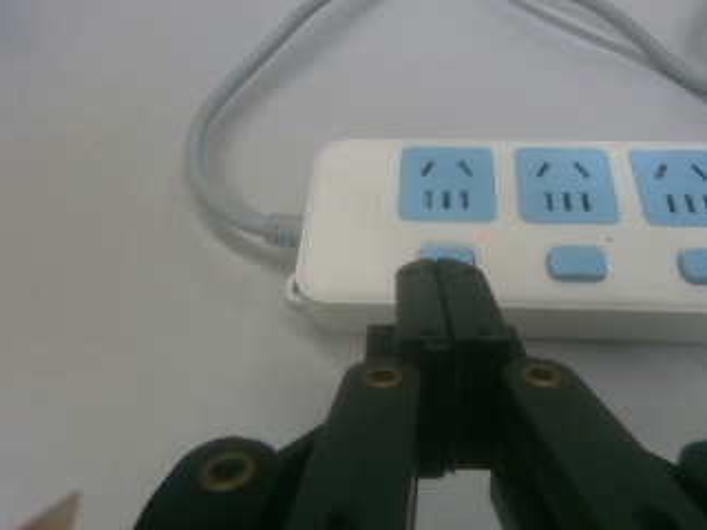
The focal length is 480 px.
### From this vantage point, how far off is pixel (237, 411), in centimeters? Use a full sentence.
Looking through the camera, pixel (237, 411) is about 17.1 cm away.

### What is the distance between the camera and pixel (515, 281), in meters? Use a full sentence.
The distance between the lens and pixel (515, 281) is 0.149 m.

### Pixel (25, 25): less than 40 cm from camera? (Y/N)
Y.

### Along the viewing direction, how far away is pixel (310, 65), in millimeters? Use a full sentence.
From the lens, pixel (310, 65) is about 254 mm away.

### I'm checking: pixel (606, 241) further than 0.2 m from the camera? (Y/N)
N.

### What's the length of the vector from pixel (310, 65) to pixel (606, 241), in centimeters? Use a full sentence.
The real-world distance between pixel (310, 65) and pixel (606, 241) is approximately 17.6 cm.

